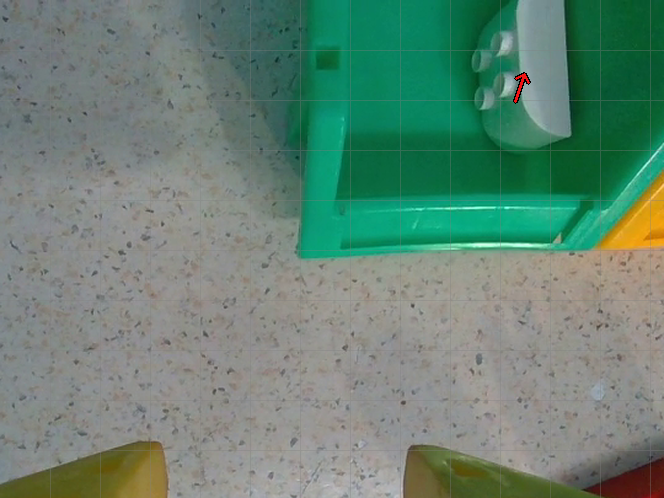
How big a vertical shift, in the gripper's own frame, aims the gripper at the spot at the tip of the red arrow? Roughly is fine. Just 65 mm up.
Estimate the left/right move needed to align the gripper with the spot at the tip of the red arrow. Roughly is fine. It's 91 mm right.
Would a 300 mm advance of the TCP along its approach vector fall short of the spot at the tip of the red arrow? No.
